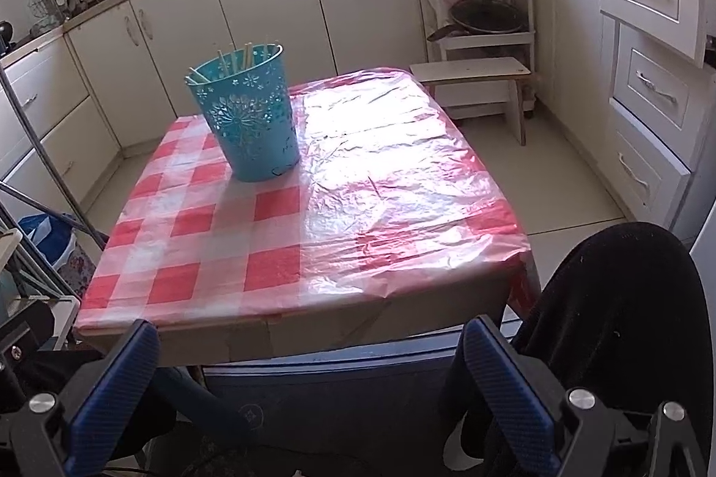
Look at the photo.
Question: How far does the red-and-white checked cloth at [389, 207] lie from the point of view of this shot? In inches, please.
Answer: 16.0 in from the camera.

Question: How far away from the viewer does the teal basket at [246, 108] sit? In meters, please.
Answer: The depth is 0.434 m.

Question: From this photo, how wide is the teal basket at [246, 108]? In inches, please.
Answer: I'd say 4.3 in.

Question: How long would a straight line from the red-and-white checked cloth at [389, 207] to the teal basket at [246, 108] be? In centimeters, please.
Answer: Best guess: 20.5 cm.

